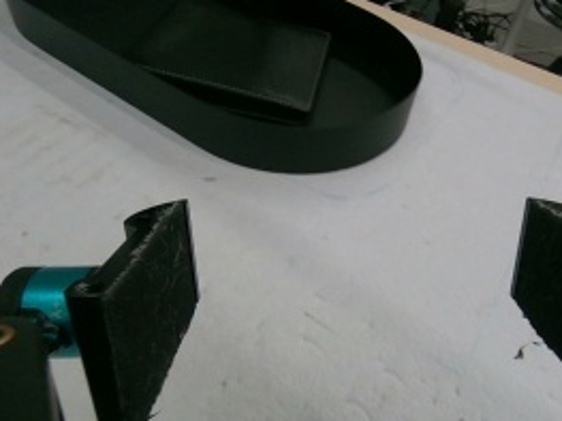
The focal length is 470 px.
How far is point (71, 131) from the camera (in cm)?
24.3
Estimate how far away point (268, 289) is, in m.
0.195
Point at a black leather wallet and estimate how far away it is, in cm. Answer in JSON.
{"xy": [244, 58], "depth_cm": 28.2}
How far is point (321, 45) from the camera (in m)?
0.312
